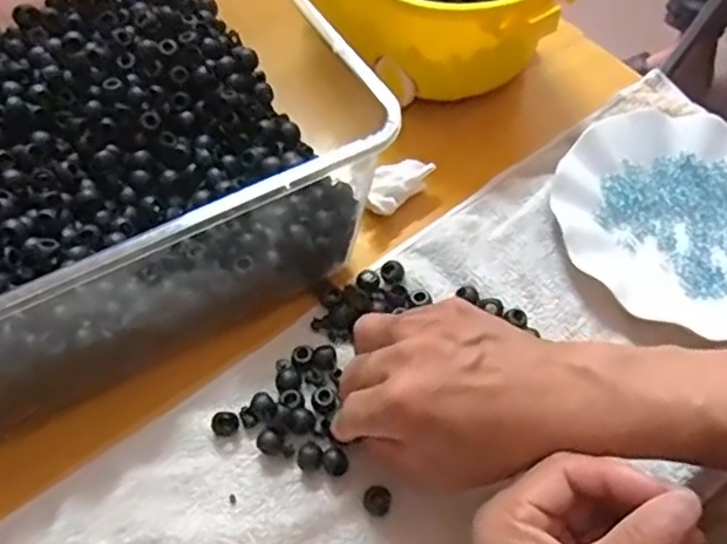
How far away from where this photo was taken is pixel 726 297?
44.7 cm

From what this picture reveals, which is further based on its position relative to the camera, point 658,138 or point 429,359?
point 658,138

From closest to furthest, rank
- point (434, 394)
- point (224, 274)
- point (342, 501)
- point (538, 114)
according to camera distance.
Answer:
point (434, 394) → point (342, 501) → point (224, 274) → point (538, 114)

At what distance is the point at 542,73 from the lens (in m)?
0.577

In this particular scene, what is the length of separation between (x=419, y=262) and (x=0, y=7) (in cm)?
138.9

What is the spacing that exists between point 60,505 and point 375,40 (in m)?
0.380

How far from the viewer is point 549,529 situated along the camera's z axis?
0.304 metres

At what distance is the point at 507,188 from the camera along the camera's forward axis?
496mm

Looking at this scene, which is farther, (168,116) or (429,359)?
(168,116)

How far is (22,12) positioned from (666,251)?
1.562 feet

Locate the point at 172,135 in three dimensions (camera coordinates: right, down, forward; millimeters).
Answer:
(-130, -93, 466)

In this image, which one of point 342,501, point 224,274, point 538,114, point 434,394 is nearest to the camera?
point 434,394

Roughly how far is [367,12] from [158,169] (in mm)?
188

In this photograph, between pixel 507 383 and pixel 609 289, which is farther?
pixel 609 289

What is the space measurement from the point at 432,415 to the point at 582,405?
0.069 metres

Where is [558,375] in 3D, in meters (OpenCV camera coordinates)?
(0.092, 0.049, 0.323)

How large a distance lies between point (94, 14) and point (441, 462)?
382 millimetres

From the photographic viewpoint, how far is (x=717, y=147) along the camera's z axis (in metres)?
0.510

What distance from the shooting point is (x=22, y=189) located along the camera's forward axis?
42.5 centimetres

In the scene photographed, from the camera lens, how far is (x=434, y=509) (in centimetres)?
36.7

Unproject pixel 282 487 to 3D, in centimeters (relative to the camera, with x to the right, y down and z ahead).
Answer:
(-4.6, 12.1, 38.4)

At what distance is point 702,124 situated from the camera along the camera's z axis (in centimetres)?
51.7

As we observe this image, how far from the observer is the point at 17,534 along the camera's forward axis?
0.368 m
